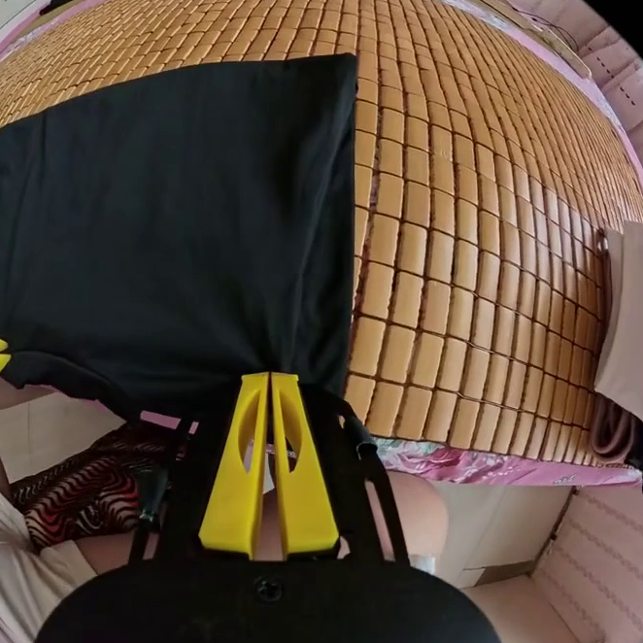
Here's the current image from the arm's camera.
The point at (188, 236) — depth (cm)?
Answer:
roughly 17.8 cm
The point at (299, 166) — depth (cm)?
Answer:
roughly 18.4 cm
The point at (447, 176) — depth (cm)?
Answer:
roughly 22.0 cm
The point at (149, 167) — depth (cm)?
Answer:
roughly 18.2 cm
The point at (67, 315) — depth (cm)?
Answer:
roughly 15.4 cm
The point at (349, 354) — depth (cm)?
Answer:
roughly 19.4 cm
